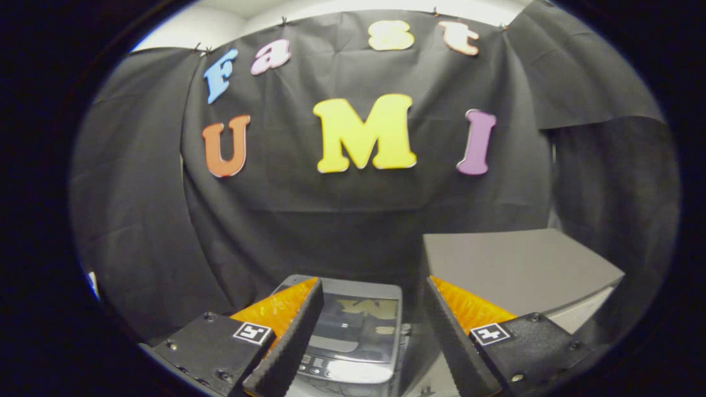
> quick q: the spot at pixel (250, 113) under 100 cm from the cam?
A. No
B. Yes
B. Yes
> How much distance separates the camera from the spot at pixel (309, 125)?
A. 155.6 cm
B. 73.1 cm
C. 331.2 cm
B. 73.1 cm
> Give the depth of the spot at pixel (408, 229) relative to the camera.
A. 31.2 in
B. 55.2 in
A. 31.2 in
